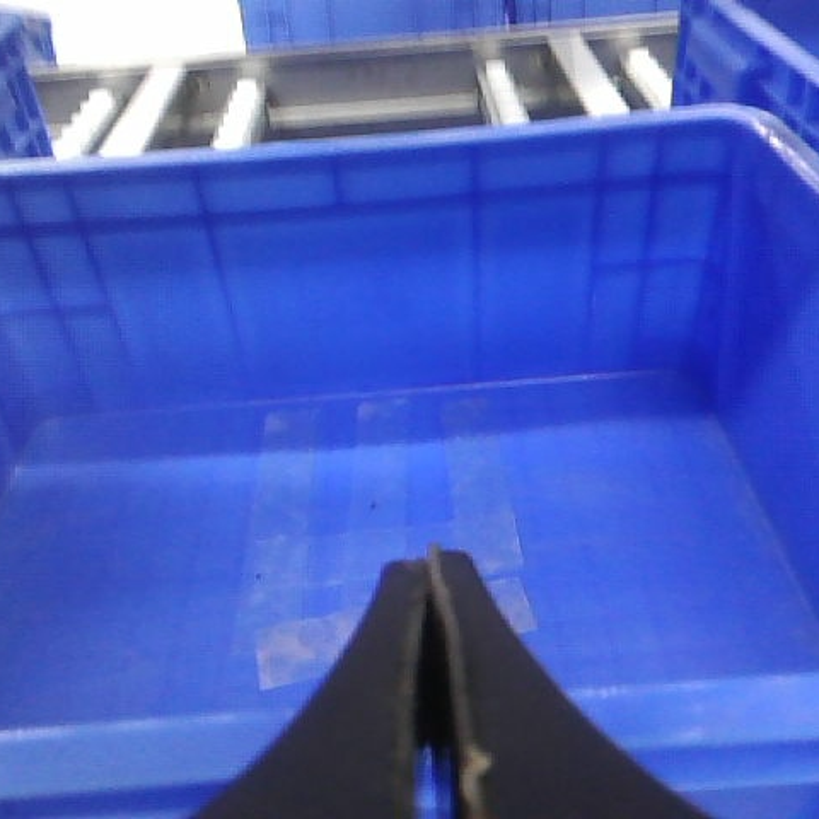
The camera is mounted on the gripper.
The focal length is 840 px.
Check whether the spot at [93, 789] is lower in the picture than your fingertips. yes
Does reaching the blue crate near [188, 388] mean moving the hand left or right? left
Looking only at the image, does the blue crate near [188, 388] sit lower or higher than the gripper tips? higher
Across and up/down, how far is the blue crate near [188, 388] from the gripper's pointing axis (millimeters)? left 140, then down 104
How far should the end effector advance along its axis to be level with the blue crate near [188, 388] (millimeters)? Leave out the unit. 372
